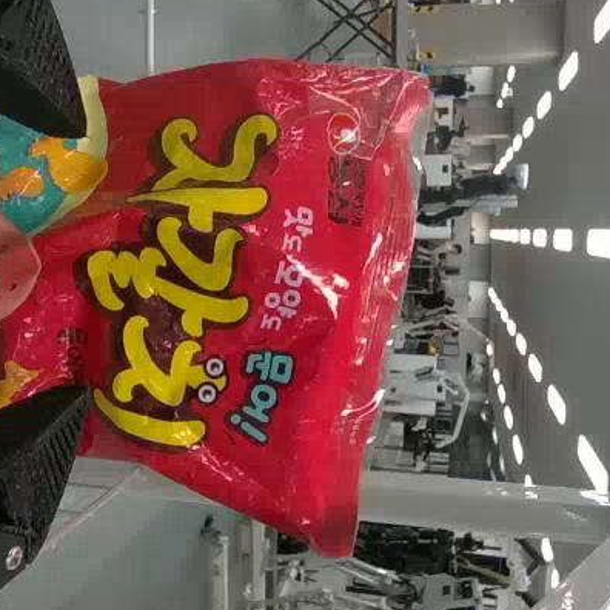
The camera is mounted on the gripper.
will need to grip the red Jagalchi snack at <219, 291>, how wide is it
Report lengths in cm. 12.2 cm
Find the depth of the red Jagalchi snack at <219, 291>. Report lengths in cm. 19.7 cm
